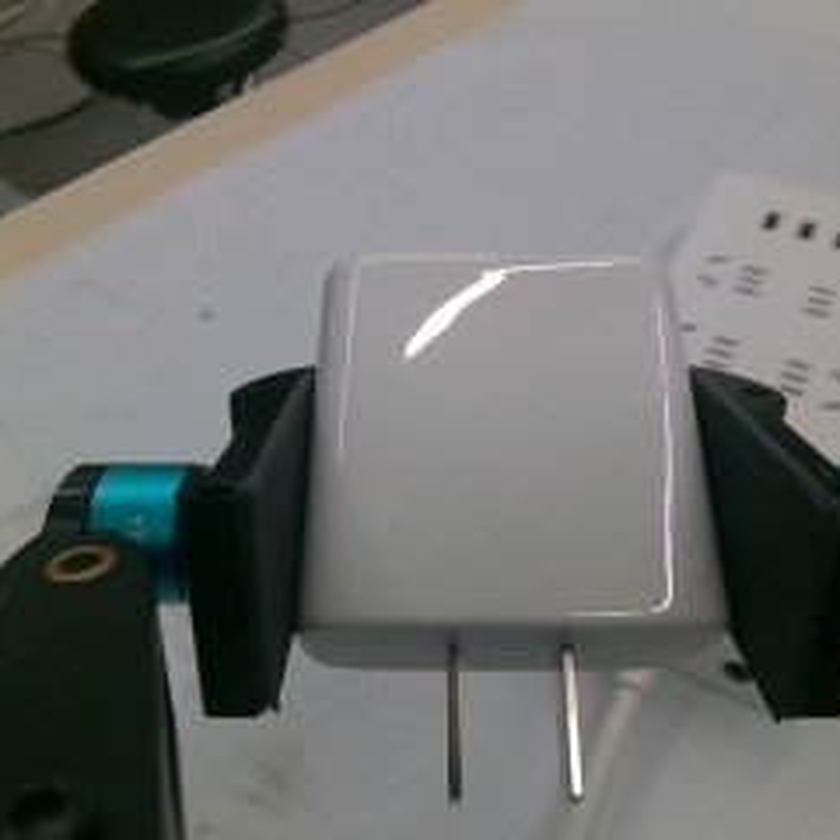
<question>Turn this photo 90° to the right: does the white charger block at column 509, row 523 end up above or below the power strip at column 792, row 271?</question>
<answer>above</answer>
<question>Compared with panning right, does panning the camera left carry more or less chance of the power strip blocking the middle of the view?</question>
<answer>less</answer>
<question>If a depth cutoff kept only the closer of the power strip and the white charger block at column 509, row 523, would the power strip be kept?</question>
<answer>no</answer>
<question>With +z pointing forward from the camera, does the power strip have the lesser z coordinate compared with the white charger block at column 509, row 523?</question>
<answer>no</answer>
